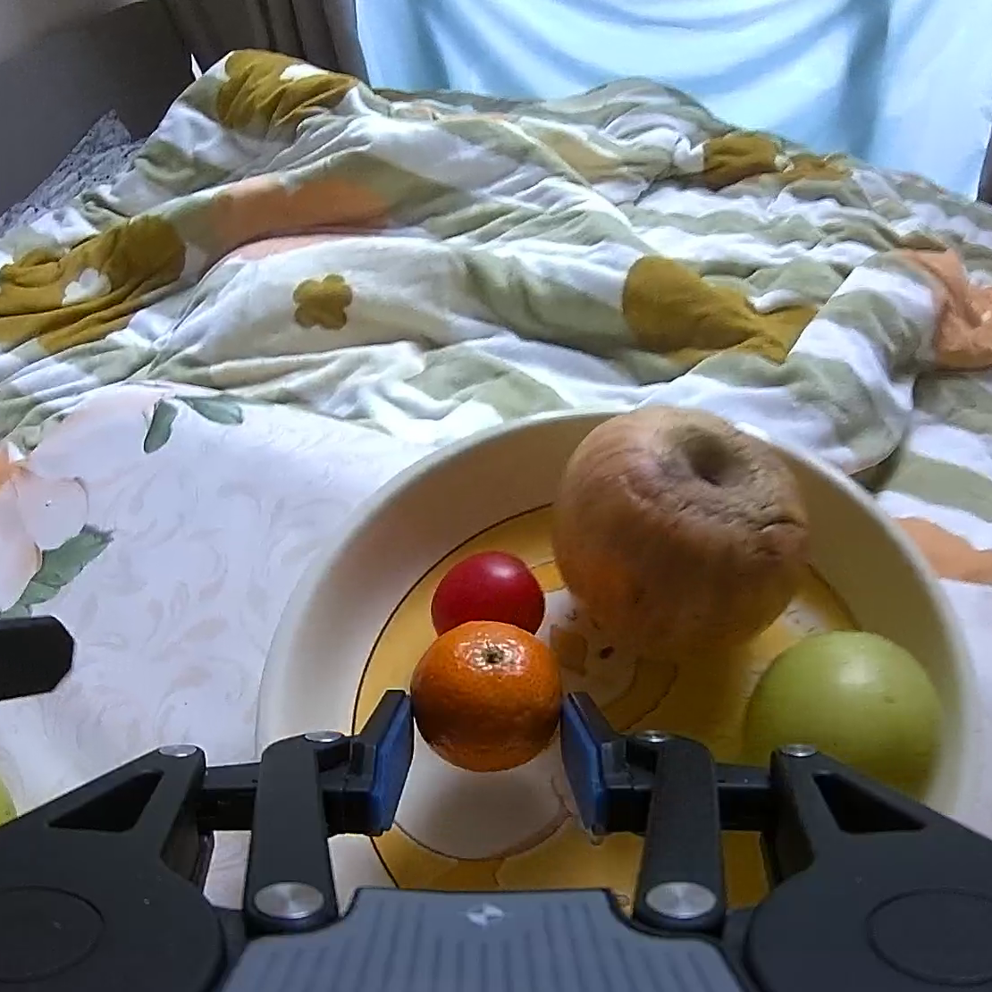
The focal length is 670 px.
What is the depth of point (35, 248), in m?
0.729
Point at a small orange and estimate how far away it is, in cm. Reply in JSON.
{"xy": [487, 695], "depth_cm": 13.0}
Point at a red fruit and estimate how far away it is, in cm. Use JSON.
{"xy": [487, 592], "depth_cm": 18.4}
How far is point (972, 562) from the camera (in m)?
0.351
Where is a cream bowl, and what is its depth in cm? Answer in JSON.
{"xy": [331, 572], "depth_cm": 19.1}
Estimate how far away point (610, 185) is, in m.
0.747
